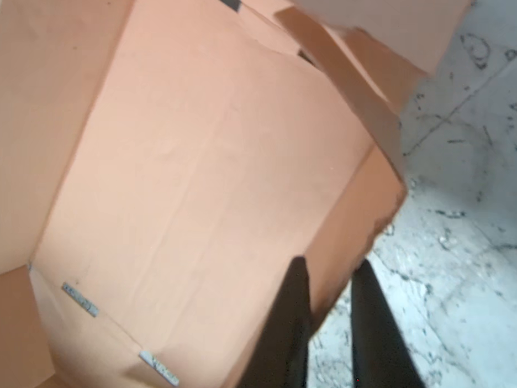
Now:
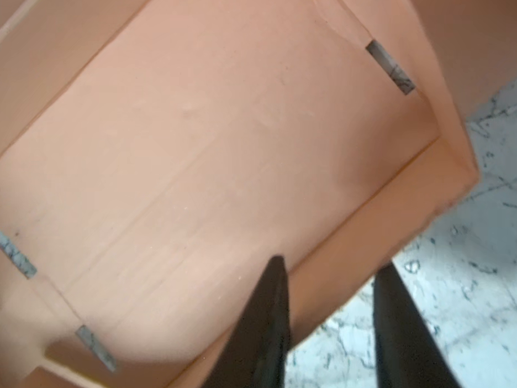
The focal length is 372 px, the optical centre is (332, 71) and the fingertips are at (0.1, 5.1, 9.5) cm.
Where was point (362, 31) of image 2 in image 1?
[289, 41]
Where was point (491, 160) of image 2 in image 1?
[423, 101]
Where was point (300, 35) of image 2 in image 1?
[237, 59]
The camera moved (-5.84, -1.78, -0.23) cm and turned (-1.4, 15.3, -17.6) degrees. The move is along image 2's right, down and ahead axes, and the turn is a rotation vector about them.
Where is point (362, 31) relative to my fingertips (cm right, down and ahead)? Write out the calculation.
Match in image 1: (289, 41)
Lens distortion: small
Corrected for the turn = (289, 41) rotated by (1.4, -15.3, 17.6) degrees = (198, 1)
Parallax in x = 198 − 362 = -164 px
Pixels from centre = 198 − 332 = -134 px
Depth = (focal length × move right − pixels from centre × move ahead) ÷ parallax = (372 × (-5.84) − (-134) × (-0.23)) ÷ (-164) = (-2172.48 − 30.82) ÷ (-164) = -2203.3 ÷ (-164) = 13.4 cm
Right of the camera = (x − centre x) × depth ÷ focal length = (362 − 332) × 13.4 ÷ 372 = 1.1 cm
Down from the camera = (y − centre y) × depth ÷ focal length = (31 − 71) × 13.4 ÷ 372 = -1.4 cm
Offset = (right, down, depth) − fingertips = (1.1, -1.4, 13.4) − (0.1, 5.1, 9.5) = (1.0, -6.5, 3.9) cm
Between the fingers? no
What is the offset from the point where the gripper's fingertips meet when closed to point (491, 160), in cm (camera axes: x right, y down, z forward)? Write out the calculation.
Match in image 1: (423, 101)
Lens distortion: small
Corrected for the turn = (423, 101) rotated by (1.4, -15.3, 17.6) degrees = (312, 102)
Parallax in x = 312 − 491 = -179 px
Pixels from centre = 312 − 332 = -20 px
Depth = (focal length × move right − pixels from centre × move ahead) ÷ parallax = (372 × (-5.84) − (-20) × (-0.23)) ÷ (-179) = (-2172.48 − 4.6) ÷ (-179) = -2177.08 ÷ (-179) = 12.2 cm
Right of the camera ≈ 5.2 cm
Down from the camera ≈ 2.7 cm
Offset = (right, down, depth) − fingertips = (5.2, 2.7, 12.2) − (0.1, 5.1, 9.5) = (5.1, -2.4, 2.7) cm
Between the fingers? no
